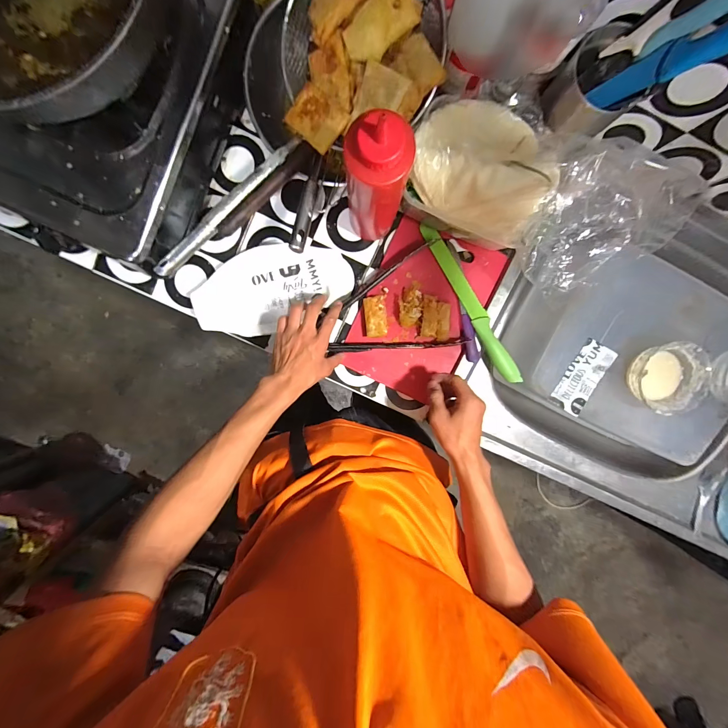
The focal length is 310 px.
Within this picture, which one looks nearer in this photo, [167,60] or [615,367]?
[167,60]

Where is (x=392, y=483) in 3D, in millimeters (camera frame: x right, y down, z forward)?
(34, 145, 379)

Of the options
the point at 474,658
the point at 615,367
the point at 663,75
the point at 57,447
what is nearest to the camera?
the point at 474,658

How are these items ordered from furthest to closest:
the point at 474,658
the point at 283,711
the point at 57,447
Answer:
the point at 57,447, the point at 474,658, the point at 283,711

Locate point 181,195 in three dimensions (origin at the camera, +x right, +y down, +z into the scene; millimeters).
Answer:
(-252, -233, 432)

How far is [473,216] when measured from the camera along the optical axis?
418 mm

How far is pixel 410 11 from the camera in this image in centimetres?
35.1

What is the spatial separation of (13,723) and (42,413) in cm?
154.4

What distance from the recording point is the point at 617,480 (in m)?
0.56

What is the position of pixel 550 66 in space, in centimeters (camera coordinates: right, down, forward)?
(20.3, -32.2, 33.9)

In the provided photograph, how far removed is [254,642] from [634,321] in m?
0.62

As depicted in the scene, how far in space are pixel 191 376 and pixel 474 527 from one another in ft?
4.00

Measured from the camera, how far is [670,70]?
30.2 centimetres

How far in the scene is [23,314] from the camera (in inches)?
47.49

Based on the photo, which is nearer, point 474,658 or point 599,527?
point 474,658

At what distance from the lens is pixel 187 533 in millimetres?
322

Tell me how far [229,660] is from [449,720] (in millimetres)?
140

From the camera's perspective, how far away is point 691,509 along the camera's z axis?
0.57 metres

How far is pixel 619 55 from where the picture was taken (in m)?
0.34

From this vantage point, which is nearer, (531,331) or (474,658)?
(474,658)

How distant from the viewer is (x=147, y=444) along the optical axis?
1.28 m

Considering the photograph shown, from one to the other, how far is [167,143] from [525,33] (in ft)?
1.35

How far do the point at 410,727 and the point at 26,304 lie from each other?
1.73 m
